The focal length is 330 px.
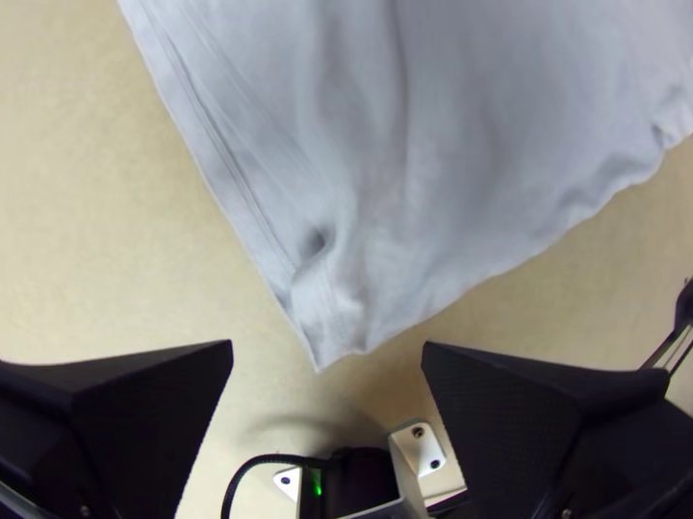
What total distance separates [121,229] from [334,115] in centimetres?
12.8

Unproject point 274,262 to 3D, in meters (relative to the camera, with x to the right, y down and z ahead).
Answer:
(-0.035, 0.002, 0.163)

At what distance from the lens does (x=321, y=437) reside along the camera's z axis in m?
0.191

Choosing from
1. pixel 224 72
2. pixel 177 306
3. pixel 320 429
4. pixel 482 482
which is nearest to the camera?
pixel 482 482

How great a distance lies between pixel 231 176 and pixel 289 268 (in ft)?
0.178

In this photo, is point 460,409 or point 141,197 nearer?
point 460,409

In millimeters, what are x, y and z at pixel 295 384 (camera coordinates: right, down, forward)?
(-29, 72, 180)

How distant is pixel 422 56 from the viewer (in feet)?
0.470

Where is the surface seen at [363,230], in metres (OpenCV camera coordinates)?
(0.008, -0.014, 0.162)

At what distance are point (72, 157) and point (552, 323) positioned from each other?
0.315 metres

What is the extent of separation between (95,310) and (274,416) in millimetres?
131

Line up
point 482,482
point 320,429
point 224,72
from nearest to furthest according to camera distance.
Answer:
1. point 482,482
2. point 224,72
3. point 320,429

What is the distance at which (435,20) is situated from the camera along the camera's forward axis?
13.8 centimetres

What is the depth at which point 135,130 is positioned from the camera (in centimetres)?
14.0

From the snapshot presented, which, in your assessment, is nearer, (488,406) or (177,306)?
(488,406)

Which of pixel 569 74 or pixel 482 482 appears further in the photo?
pixel 569 74

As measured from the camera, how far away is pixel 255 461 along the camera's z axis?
6.65 inches

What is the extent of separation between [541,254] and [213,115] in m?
0.195

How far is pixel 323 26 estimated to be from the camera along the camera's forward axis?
136 millimetres

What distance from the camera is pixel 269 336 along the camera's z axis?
6.77 inches

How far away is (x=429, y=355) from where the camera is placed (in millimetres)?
104

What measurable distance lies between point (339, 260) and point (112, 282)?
0.132m

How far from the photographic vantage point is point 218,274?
0.532 feet
